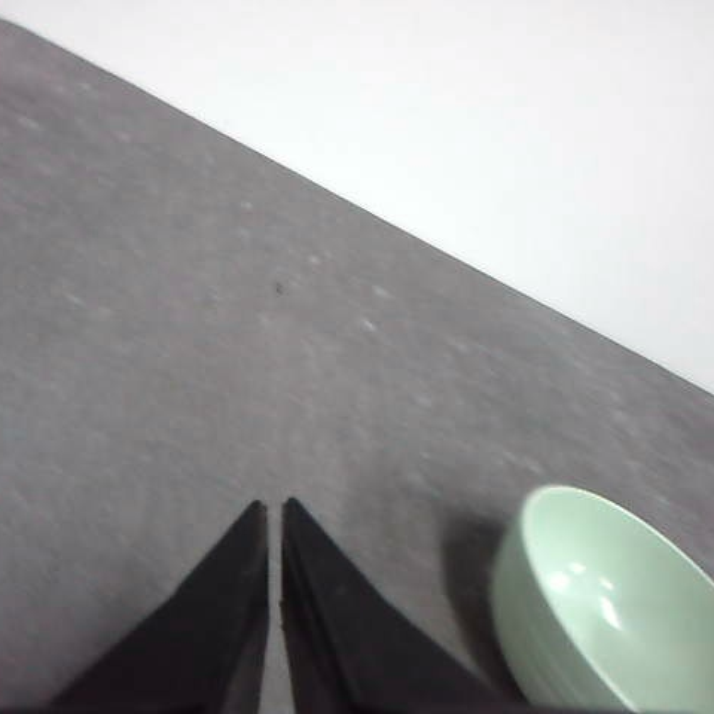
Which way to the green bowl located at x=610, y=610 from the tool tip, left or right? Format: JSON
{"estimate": "right"}
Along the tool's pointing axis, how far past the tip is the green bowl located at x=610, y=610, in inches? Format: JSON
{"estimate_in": 6.7}
